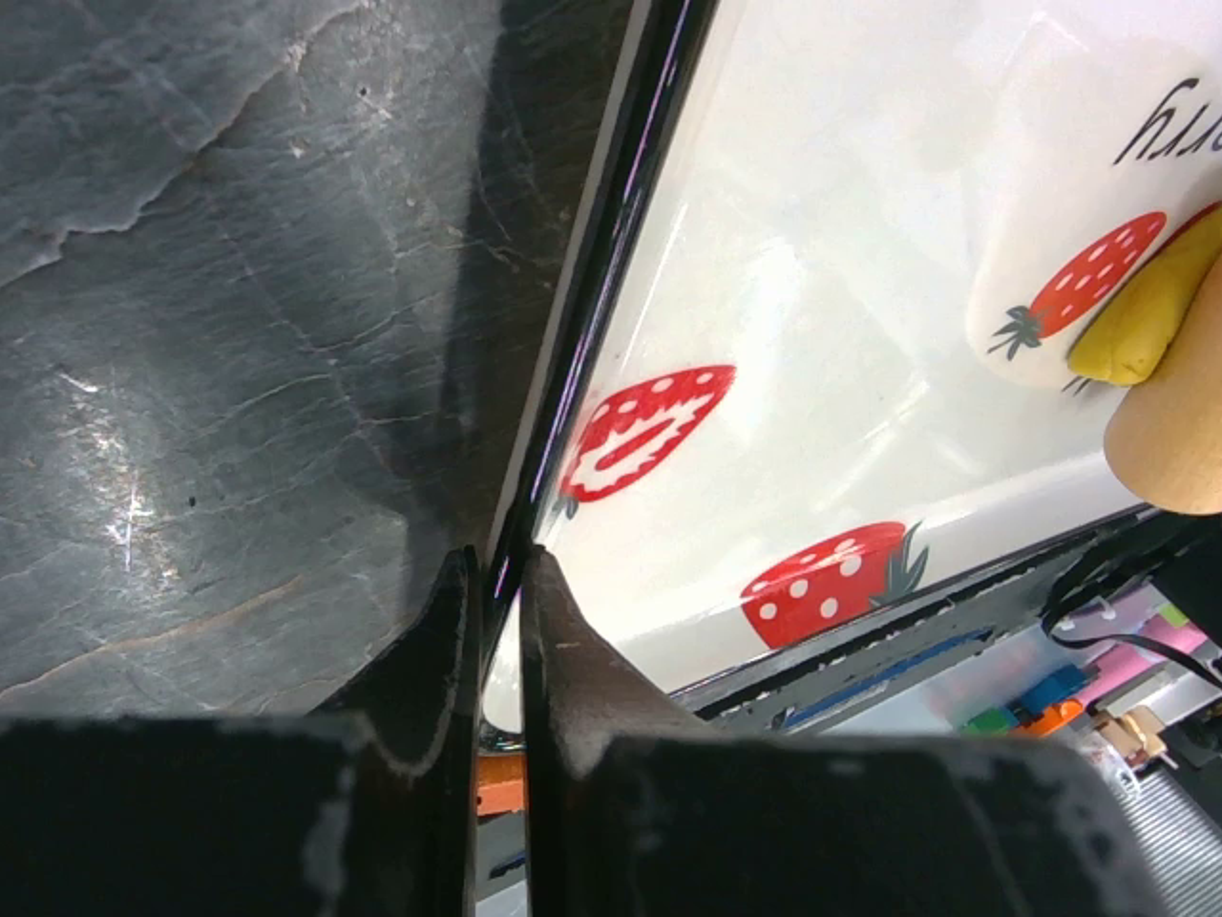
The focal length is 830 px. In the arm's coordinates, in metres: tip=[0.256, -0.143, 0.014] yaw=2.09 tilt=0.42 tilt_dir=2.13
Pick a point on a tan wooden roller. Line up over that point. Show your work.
Tan wooden roller: pixel (1207, 434)
Where the gripper would land: (481, 520)
Error right in the image ≈ 0.177 m
Error up in the image ≈ -0.022 m (measured in the arm's xy plane; from this camera angle, the point appears above the landing spot)
Image right, in the arm's axes = (cos(yaw), sin(yaw)) = (cos(2.09), sin(2.09)) = (-0.496, 0.868)
Image up, in the arm's axes = (-sin(yaw), cos(yaw)) = (-0.868, -0.496)
Move = error right × image right + error up × image up = 0.177 × (-0.496, 0.868) + (-0.022) × (-0.868, -0.496) = (-0.069, 0.165) m
New position = tip + move = (0.256, -0.143) + (-0.069, 0.165) = (0.187, 0.022) m
Distance to move = √((-0.069)² + 0.165²) = 0.179 m
Lined up before moving (within 0.02 m)? 0.179 ≥ 0.02, so no
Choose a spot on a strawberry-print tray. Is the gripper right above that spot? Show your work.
Strawberry-print tray: pixel (944, 157)
Where the gripper would land: (481, 520)
Error right in the image ≈ 0.082 m
Error up in the image ≈ 0.057 m
Image right, in the arm's axes = (cos(yaw), sin(yaw)) = (cos(2.09), sin(2.09)) = (-0.496, 0.868)
Image up, in the arm's axes = (-sin(yaw), cos(yaw)) = (-0.868, -0.496)
Move = error right × image right + error up × image up = 0.082 × (-0.496, 0.868) + 0.057 × (-0.868, -0.496) = (-0.090, 0.043) m
New position = tip + move = (0.256, -0.143) + (-0.090, 0.043) = (0.166, -0.100) m
Distance to move = √((-0.090)² + 0.043²) = 0.100 m
Lined up (within 0.02 m)? 0.100 ≥ 0.02, so no
